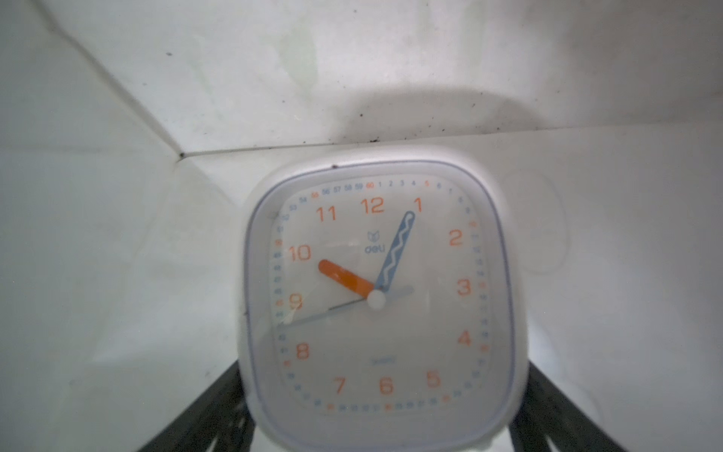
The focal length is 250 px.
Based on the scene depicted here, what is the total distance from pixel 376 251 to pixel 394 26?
0.076 m

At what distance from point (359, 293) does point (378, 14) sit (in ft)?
0.303

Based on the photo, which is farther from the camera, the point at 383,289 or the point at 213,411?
the point at 383,289

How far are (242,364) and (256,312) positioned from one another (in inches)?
0.63

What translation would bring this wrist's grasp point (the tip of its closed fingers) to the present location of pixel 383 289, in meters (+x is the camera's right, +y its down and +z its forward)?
(0.004, -0.026, 0.003)

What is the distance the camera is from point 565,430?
6.2 centimetres

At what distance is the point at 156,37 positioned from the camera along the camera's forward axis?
8.6cm

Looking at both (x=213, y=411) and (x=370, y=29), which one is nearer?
(x=213, y=411)

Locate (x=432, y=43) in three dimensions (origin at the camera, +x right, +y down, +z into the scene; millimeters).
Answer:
(22, -62, 95)

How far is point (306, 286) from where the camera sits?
0.099 metres

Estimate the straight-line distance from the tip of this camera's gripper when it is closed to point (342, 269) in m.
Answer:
0.035

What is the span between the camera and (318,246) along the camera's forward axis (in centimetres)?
10.2

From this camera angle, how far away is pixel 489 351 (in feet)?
0.299

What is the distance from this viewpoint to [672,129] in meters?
0.145

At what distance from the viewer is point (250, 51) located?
9.3cm

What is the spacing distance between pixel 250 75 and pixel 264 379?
10.7cm

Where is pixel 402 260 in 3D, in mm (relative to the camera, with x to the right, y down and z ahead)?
(12, 15, 100)

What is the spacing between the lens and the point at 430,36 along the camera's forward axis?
93mm

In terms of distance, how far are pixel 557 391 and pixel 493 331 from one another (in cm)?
2.3

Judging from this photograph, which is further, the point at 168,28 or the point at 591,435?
the point at 168,28

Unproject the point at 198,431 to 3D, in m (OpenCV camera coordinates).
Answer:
(-0.043, 0.048, 0.062)

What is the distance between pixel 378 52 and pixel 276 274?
8.9 cm

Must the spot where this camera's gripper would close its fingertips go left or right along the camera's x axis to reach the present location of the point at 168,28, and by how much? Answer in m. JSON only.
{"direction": "left", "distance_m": 0.069}

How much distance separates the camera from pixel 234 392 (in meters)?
0.076
